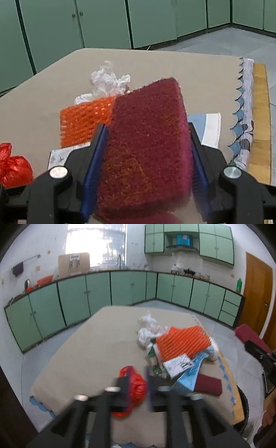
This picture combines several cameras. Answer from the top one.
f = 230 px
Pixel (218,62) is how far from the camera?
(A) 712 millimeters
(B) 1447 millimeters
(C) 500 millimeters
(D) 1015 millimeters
(C)
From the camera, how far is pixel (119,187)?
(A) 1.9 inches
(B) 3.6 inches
(B)
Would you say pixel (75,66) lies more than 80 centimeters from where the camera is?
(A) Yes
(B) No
(B)
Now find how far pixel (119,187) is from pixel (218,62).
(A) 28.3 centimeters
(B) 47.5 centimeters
(B)
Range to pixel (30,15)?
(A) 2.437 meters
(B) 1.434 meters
(B)
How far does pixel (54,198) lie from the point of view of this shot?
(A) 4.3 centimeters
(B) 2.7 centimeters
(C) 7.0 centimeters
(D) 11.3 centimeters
(C)
